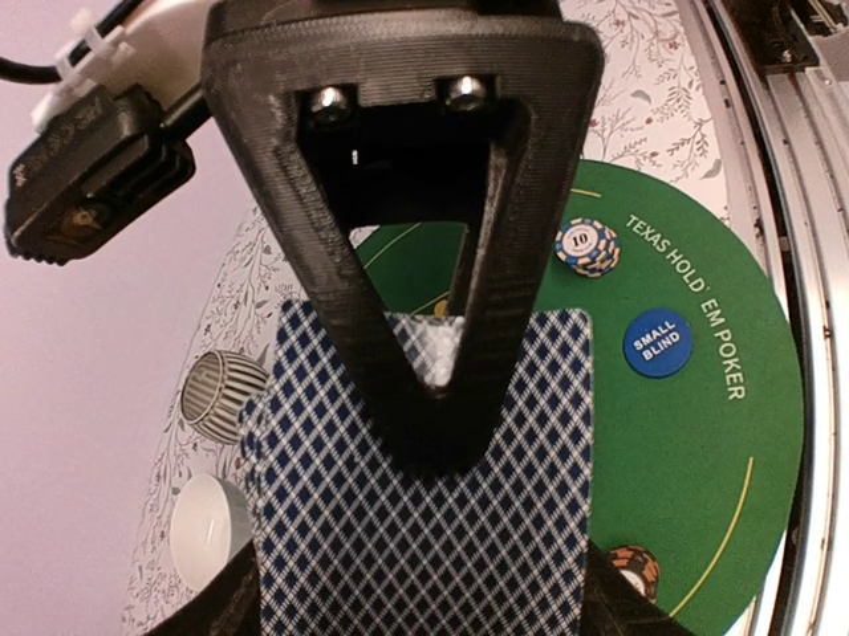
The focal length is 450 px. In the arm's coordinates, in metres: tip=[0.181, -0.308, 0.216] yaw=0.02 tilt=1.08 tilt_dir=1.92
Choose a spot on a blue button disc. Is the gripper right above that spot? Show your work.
Blue button disc: pixel (658, 338)
Spot straight below the gripper: (422, 540)
Gap right in the image ~ 0.061 m
Gap up in the image ~ 0.122 m
Image right, in the arm's axes = (cos(yaw), sin(yaw)) = (cos(0.02), sin(0.02)) = (1.000, 0.020)
Image up, in the arm's axes = (-sin(yaw), cos(yaw)) = (-0.020, 1.000)
Move = gap right * image right + gap up * image up = 0.061 * (1.000, 0.020) + 0.122 * (-0.020, 1.000) = (0.059, 0.123) m
Goal = tip + move = (0.181, -0.308) + (0.059, 0.123) = (0.240, -0.185) m
Distance to move = sqrt(0.059**2 + 0.123**2) = 0.136 m
Lined up (within 0.02 m)? 0.136 >= 0.02, so no
